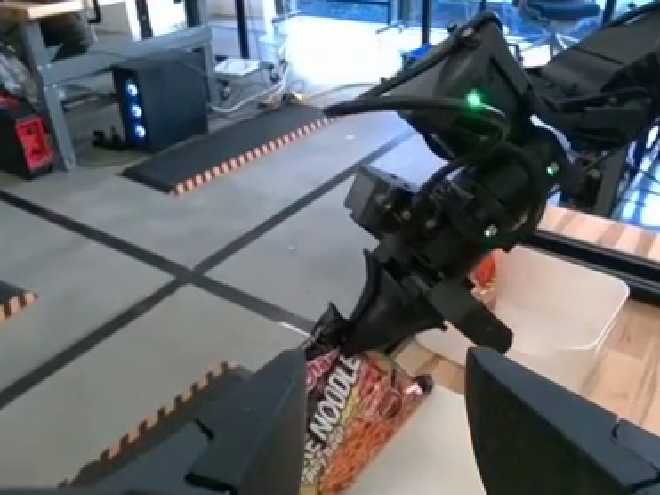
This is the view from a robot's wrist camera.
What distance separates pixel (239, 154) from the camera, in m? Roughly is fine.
3.59 metres
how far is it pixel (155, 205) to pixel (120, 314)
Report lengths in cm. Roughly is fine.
95 centimetres
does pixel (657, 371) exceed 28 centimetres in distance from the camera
Yes
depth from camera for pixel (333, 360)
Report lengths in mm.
444 millimetres
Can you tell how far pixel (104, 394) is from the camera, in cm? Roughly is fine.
178 centimetres
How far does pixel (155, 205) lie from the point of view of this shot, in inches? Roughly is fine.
117 inches
